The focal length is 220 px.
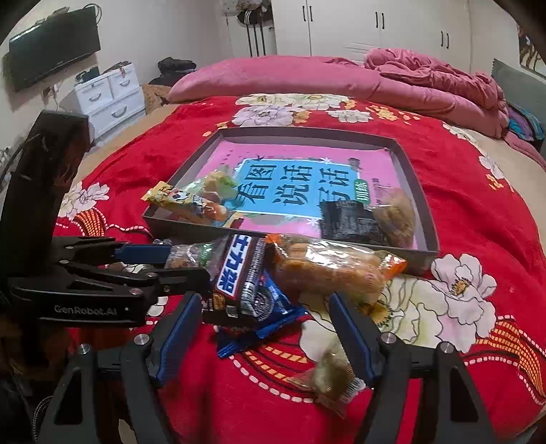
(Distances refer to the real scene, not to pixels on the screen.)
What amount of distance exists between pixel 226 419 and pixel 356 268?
0.467 ft

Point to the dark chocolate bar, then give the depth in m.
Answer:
(237, 272), 0.151 m

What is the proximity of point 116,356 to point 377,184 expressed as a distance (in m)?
0.304

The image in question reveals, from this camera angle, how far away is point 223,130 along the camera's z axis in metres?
0.361

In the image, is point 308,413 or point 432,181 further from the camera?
point 432,181

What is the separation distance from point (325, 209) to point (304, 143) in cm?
17.5

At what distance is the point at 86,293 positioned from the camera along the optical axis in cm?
7.1

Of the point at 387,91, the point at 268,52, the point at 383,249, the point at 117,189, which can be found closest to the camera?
the point at 383,249

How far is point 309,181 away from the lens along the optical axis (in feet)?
0.896

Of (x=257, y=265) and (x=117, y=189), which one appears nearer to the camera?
(x=257, y=265)

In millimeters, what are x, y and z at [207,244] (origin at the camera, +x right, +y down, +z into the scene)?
(-54, 18, 177)

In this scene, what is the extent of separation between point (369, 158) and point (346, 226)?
176mm

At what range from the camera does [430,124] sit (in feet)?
1.293

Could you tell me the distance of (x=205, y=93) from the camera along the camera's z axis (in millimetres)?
682

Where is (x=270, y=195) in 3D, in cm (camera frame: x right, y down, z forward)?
(-0.3, -3.1, 26.1)

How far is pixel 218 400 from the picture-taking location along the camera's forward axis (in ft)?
0.369

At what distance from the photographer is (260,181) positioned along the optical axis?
0.932ft

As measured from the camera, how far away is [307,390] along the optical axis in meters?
0.115
